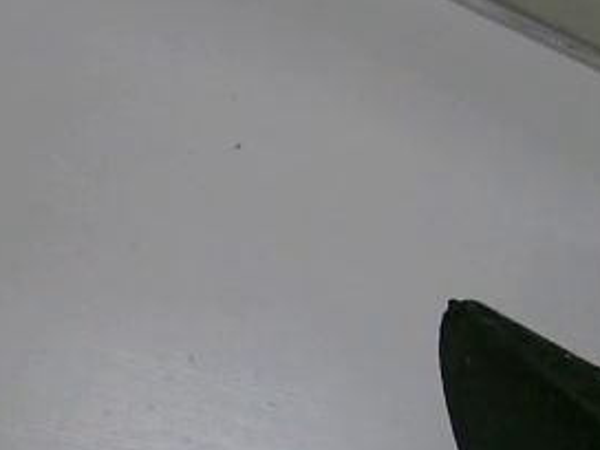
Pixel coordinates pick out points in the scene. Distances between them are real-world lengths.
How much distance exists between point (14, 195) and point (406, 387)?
0.934 ft

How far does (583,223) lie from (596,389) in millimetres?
689

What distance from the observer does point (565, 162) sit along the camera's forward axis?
0.79 m

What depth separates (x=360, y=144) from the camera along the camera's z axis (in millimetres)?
669

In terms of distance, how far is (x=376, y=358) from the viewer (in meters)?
0.58

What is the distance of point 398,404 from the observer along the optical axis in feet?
1.89

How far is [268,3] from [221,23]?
0.06 meters

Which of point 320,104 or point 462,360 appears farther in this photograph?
point 320,104

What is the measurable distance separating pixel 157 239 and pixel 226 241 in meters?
0.05

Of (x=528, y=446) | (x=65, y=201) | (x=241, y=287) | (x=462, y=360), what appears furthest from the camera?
(x=241, y=287)

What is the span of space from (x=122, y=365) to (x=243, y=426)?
3.22 inches

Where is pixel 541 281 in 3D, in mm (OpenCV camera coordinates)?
(188, 44, 701)

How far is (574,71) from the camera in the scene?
86.2 centimetres

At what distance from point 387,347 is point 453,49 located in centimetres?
31.7

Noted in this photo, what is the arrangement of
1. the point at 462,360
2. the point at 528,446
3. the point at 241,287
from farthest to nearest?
the point at 241,287 → the point at 462,360 → the point at 528,446

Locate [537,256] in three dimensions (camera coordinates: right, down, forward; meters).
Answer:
(0.187, 0.025, 0.712)

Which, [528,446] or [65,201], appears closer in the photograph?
[528,446]

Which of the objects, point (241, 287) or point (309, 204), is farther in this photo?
point (309, 204)

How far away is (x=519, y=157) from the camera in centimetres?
76.0

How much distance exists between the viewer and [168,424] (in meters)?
0.49

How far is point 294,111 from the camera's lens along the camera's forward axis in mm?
652

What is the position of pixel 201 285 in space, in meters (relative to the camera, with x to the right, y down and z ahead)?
(-0.062, 0.038, 0.541)

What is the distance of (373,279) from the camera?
0.61m
